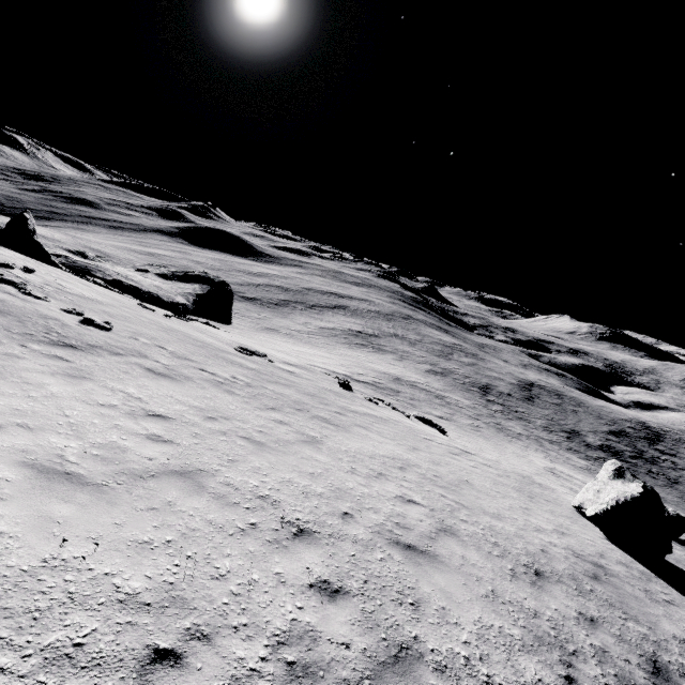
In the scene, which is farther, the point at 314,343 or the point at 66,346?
the point at 314,343

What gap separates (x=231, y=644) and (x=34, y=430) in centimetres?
428

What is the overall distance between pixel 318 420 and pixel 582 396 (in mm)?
72565

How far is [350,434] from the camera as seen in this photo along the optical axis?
1195cm

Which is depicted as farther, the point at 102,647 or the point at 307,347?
the point at 307,347

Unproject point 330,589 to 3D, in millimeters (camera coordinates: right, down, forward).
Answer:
(-175, 3506, 4867)

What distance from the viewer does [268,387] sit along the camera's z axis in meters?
13.5

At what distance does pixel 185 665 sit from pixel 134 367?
8.40 m

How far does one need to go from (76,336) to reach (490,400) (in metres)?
44.6

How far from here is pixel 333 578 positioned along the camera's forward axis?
200 inches

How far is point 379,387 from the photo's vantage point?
29234 millimetres

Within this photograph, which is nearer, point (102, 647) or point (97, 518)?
point (102, 647)

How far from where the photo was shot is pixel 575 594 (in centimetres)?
757

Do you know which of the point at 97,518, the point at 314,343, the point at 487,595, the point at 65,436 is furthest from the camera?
the point at 314,343

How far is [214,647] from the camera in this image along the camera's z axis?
3.41 metres

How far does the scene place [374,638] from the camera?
173 inches

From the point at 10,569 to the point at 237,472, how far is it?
12.1 ft

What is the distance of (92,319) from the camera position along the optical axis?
11938mm

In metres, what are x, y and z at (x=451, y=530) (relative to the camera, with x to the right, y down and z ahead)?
(2.56, 4.43, 8.08)

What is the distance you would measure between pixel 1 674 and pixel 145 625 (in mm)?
1052

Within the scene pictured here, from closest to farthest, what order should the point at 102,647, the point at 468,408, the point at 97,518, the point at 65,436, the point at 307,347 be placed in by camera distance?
the point at 102,647 → the point at 97,518 → the point at 65,436 → the point at 468,408 → the point at 307,347

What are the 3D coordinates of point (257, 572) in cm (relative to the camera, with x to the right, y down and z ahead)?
(-114, 309, 461)

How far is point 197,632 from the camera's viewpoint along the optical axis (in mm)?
3467
